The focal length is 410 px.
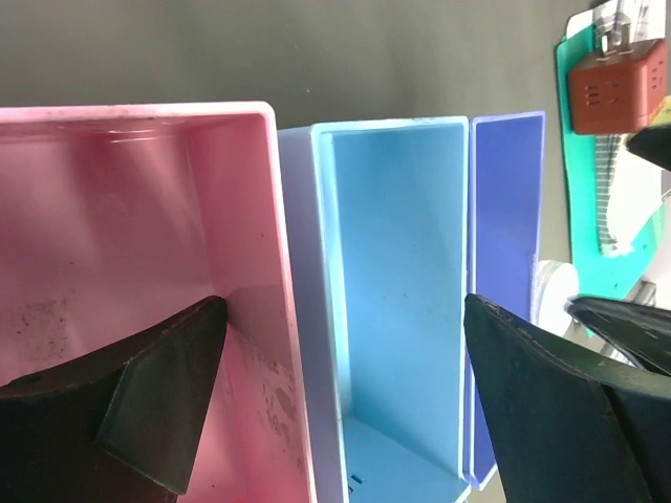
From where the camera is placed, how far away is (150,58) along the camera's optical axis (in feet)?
0.470

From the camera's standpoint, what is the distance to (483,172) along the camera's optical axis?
0.215 metres

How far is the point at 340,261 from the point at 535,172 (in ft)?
0.351

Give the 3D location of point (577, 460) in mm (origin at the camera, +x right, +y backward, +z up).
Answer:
(44, -75, -39)

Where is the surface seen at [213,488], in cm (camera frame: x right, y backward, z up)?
(-5.6, -17.7, -10.3)

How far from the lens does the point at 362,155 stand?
0.606 feet

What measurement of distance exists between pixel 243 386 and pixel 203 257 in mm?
53

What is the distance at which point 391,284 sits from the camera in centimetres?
19.1

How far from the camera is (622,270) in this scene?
51.4cm

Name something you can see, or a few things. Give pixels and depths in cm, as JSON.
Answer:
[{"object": "pink tray", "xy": [126, 210], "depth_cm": 14.4}, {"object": "inner light blue tray", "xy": [404, 283], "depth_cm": 18.5}, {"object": "purple tray", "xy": [505, 262], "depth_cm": 22.3}]

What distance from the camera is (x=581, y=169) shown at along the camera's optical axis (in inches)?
15.38

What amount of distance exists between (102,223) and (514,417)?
142mm

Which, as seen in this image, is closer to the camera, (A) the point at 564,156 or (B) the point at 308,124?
(B) the point at 308,124

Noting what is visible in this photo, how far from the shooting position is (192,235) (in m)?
0.159

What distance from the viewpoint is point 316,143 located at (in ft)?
0.359

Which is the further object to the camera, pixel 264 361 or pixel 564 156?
pixel 564 156

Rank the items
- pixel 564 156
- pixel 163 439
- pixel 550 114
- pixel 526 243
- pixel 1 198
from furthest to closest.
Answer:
pixel 564 156 > pixel 550 114 > pixel 526 243 > pixel 1 198 > pixel 163 439

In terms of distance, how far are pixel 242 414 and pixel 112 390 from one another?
96 millimetres
